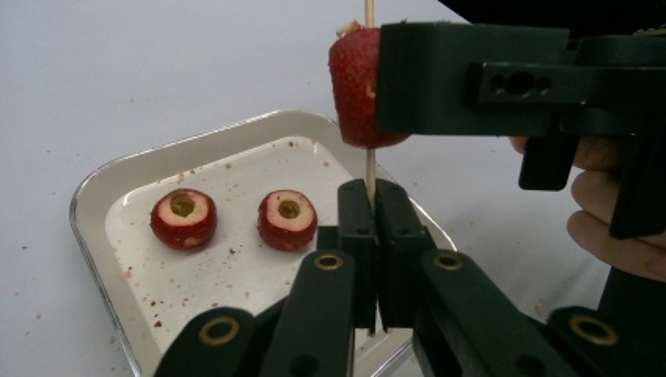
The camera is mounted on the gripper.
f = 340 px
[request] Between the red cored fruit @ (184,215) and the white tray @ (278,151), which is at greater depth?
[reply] the white tray
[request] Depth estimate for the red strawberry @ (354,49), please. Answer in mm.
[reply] ~76 mm
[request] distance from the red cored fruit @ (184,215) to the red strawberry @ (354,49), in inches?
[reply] ~5 in
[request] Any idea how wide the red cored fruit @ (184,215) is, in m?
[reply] ~0.03 m
